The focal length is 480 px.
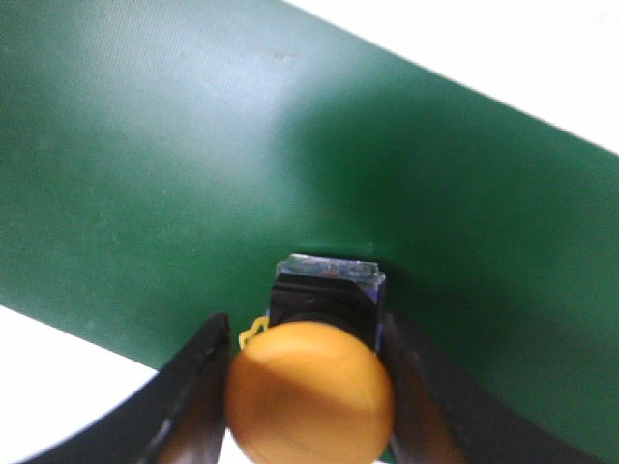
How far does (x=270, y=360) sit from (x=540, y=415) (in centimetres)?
15.1

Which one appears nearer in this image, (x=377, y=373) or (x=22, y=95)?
(x=377, y=373)

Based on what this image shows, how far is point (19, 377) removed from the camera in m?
0.205

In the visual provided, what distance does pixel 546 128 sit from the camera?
0.173 m

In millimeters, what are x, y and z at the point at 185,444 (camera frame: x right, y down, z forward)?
(-19, 35, 76)

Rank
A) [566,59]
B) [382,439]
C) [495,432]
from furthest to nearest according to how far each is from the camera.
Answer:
[566,59] > [382,439] > [495,432]

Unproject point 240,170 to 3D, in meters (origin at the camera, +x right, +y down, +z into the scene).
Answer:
(-0.025, -0.019, 0.180)

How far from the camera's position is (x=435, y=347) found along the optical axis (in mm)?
96

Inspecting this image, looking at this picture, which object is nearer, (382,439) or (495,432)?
(495,432)

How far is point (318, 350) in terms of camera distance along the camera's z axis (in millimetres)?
94

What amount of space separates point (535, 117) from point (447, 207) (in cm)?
4.4

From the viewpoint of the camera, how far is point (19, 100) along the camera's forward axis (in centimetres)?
17.8

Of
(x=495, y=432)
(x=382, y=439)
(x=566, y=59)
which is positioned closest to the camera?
(x=495, y=432)

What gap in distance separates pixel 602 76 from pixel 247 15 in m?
0.128

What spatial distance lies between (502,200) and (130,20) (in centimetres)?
15.0

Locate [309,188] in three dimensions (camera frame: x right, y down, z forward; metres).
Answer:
(0.001, -0.012, 0.180)

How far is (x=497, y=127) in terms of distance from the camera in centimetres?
17.4

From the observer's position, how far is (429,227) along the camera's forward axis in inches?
7.15

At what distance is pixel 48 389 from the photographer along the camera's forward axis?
0.205 m

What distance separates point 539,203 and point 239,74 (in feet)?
0.394

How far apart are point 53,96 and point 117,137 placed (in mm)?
27

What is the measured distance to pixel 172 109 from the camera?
176 millimetres

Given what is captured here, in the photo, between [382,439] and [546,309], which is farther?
[546,309]
